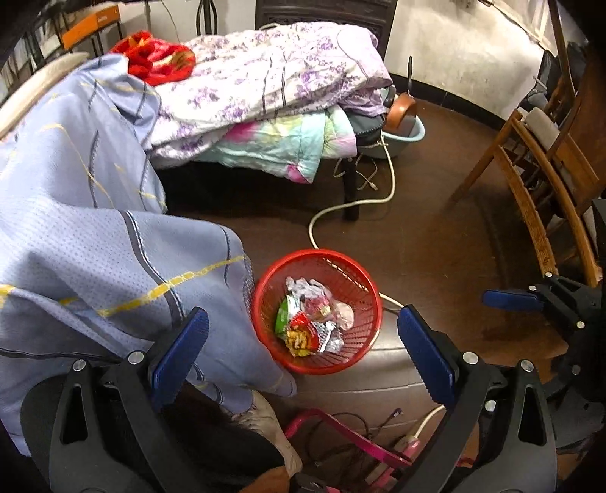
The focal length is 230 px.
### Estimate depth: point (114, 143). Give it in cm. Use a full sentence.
Point (114, 143) is at a depth of 27 centimetres.

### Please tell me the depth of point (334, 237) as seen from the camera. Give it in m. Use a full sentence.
The depth of point (334, 237) is 0.63 metres.

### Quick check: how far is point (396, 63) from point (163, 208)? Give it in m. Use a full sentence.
Taking depth into account, point (396, 63) and point (163, 208) are 1.42 metres apart.

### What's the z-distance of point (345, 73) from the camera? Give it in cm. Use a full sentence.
The camera sees point (345, 73) at a depth of 31 centimetres.

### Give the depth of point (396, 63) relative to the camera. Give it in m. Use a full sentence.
The distance between the lens and point (396, 63) is 0.99 metres.

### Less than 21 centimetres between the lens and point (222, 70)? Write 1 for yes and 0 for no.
0

